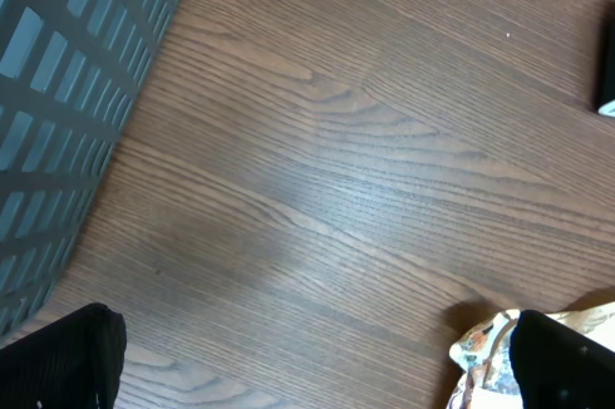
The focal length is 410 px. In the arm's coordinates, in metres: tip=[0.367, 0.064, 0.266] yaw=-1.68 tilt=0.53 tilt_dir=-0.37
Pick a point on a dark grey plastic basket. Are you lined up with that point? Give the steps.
Dark grey plastic basket: at (38, 28)
Where the gripper would land: (267, 236)
Offset right in the picture ~ -0.099 m
Offset up in the picture ~ 0.098 m
Picture right, in the arm's axes = (cos(yaw), sin(yaw)) = (cos(-1.68), sin(-1.68)) = (-0.109, -0.994)
Picture up, in the arm's axes = (-sin(yaw), cos(yaw)) = (0.994, -0.109)
Move = offset right * picture right + offset up * picture up = -0.099 * (-0.109, -0.994) + 0.098 * (0.994, -0.109) = (0.108, 0.088) m
Target = tip + move = (0.367, 0.064) + (0.108, 0.088) = (0.475, 0.152) m
Distance to move = sqrt(0.108**2 + 0.088**2) = 0.139 m
Lined up (within 0.02 m)? 0.139 >= 0.02, so no
